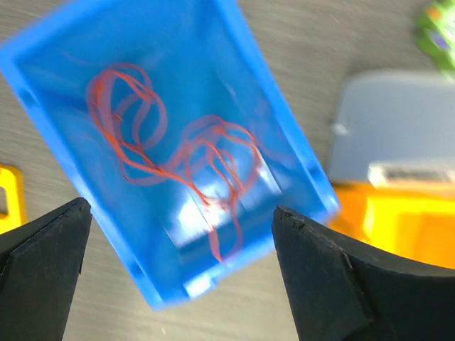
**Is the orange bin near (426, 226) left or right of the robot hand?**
right

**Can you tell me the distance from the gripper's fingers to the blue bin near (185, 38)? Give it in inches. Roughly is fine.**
8

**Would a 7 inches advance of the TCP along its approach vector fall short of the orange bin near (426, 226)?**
nope

